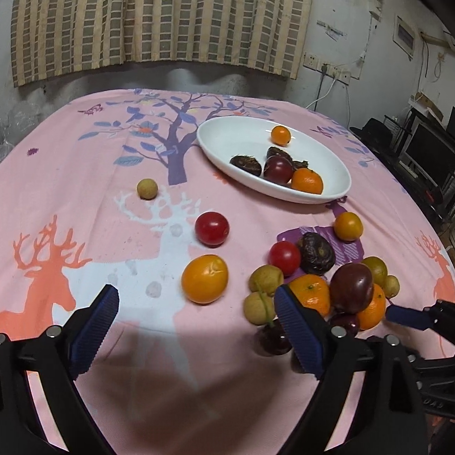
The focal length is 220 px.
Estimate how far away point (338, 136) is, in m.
0.48
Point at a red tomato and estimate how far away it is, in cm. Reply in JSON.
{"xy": [285, 256], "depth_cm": 17.2}
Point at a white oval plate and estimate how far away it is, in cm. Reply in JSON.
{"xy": [223, 138], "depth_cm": 34.5}
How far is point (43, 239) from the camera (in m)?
0.18
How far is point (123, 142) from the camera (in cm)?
32.1
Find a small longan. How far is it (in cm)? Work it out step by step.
Position in the image: (147, 188)
Edges: (136, 189), (158, 189)
Size in pixels = 158 - 136 = 22 px
True size ≈ 2.4 cm
Distance from the camera = focal length × true size / size in pixels = 220 × 2.4 / 22 = 24.0 cm
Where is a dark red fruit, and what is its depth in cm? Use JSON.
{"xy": [279, 169], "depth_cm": 24.4}
